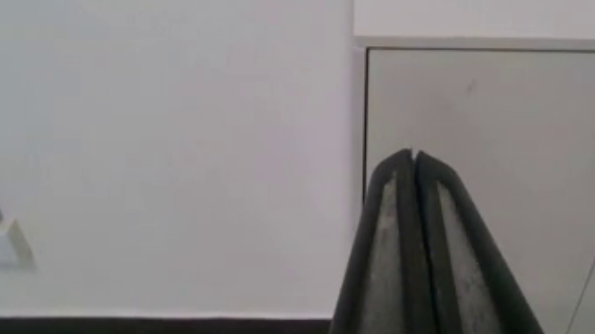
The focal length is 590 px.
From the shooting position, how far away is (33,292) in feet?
3.530

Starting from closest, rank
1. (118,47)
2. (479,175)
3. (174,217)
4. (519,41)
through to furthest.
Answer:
(519,41) → (479,175) → (118,47) → (174,217)

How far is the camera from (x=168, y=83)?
798 millimetres

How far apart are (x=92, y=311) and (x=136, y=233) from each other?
233mm

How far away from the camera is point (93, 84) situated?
80.9cm

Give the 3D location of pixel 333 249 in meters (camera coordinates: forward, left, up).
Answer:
(0.964, -0.060, -0.137)

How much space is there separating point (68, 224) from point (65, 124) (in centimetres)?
19.4

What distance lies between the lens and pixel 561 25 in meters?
0.437

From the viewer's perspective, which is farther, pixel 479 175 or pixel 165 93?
pixel 165 93

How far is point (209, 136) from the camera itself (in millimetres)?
845

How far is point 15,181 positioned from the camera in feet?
3.016

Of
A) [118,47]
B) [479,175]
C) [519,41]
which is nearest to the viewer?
[519,41]

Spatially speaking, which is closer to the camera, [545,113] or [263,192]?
[545,113]

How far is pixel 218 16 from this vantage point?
737 mm

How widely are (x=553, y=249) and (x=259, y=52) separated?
1.400 ft

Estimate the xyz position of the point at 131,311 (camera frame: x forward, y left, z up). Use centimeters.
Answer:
(109.4, 30.0, -26.6)

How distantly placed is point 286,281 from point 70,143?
1.340 ft

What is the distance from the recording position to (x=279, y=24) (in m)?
0.734

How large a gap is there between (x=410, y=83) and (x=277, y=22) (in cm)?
32.0

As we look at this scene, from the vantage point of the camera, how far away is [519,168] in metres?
0.502

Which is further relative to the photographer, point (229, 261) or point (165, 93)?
point (229, 261)

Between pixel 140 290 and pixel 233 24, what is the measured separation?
21.31 inches

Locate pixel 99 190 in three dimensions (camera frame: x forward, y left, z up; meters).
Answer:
(0.920, 0.296, -0.037)
